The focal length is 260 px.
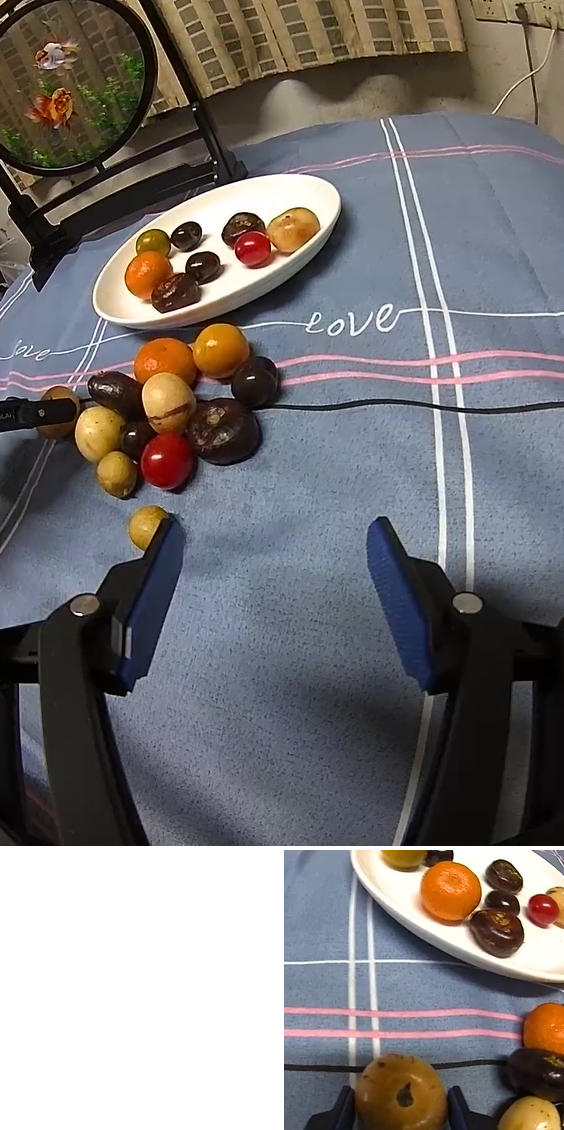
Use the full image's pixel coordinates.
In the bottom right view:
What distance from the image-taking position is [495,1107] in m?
0.14

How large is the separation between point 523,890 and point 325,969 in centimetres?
23.0

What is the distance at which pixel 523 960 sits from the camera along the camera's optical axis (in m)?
0.20

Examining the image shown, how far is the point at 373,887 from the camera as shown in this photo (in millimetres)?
162

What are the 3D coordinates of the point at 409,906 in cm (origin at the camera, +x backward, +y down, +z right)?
(-19.8, -6.6, -1.0)

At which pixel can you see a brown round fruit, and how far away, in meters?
[401,1101], 0.098 meters

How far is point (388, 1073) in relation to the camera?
0.349ft

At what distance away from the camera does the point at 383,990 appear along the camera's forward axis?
161 millimetres

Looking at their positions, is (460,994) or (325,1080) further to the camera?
(460,994)

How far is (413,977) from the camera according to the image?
0.561 feet

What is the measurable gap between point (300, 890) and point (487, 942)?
0.15m

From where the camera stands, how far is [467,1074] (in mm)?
145

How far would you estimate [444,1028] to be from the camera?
6.18 inches

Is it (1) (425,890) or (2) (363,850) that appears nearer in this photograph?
(1) (425,890)

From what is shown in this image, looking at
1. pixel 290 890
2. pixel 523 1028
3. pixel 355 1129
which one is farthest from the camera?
pixel 290 890

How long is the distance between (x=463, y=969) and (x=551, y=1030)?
76 mm

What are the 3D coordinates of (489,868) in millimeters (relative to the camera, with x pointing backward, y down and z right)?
(-245, -128, 69)

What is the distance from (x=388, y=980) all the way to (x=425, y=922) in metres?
0.06
